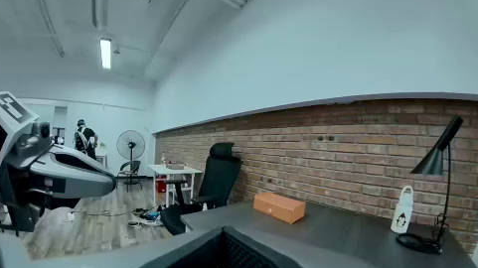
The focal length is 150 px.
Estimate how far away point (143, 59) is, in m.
3.04
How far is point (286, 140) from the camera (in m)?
1.15
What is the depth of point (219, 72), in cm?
165.4
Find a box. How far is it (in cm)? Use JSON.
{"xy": [280, 208], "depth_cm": 70.5}
